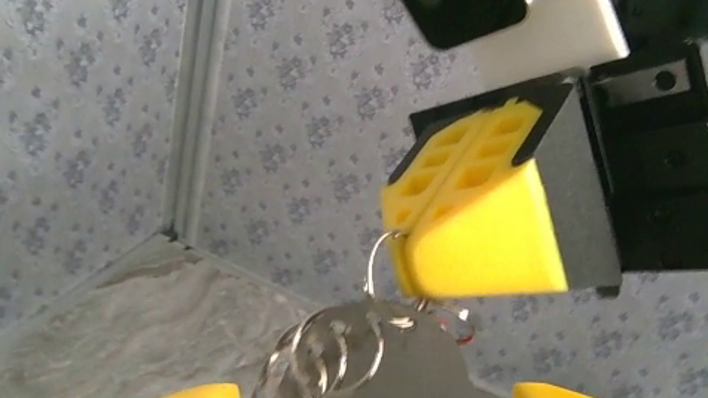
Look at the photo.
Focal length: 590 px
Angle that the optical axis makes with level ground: 29°
